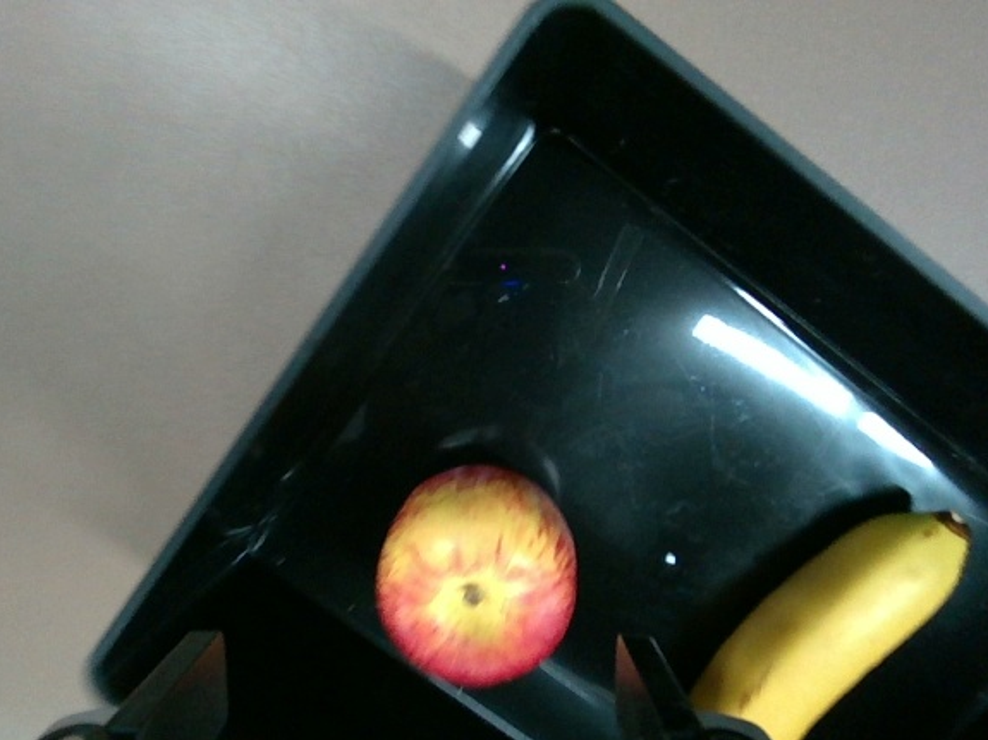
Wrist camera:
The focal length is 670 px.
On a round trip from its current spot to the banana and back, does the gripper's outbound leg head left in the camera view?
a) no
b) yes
a
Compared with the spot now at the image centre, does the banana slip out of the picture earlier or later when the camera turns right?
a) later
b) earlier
a
